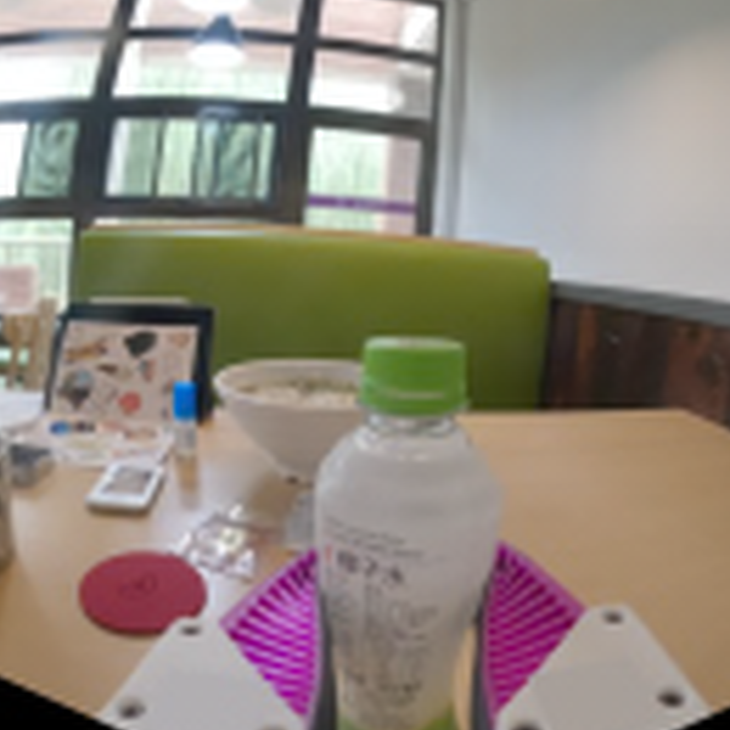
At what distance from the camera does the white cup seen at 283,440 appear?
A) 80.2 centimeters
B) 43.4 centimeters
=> B) 43.4 centimeters
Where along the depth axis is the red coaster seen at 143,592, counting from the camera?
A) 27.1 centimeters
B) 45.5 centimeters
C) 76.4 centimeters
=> A) 27.1 centimeters
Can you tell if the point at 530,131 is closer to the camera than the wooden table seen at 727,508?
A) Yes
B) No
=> B) No
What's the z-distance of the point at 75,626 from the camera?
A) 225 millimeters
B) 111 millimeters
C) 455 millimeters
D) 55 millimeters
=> A) 225 millimeters
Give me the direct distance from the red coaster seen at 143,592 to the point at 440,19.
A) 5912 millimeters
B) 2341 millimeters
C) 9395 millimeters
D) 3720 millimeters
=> D) 3720 millimeters
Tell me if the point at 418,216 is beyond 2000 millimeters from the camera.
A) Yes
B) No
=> A) Yes
